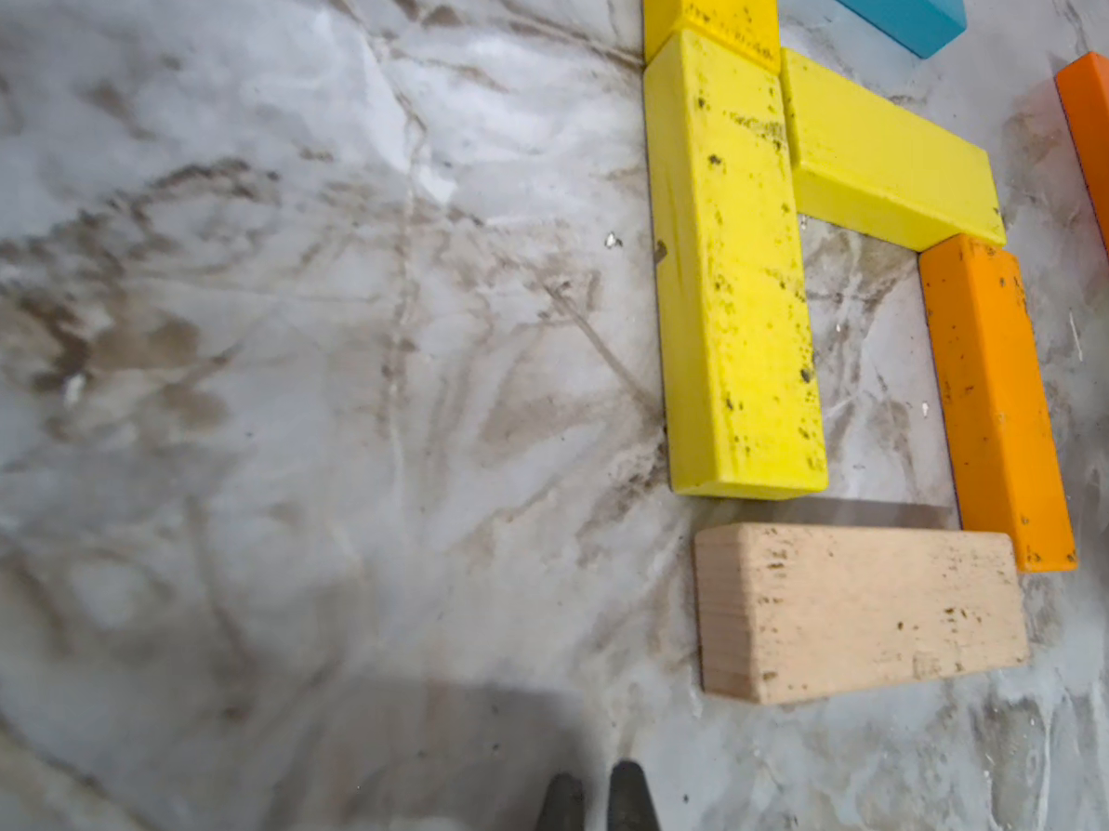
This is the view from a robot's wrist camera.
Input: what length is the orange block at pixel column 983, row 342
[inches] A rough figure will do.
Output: 3 inches or so.
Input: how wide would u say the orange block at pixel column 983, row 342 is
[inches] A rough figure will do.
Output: Just about 1 inch.
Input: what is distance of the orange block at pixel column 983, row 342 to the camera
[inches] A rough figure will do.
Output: It's about 7 inches away.
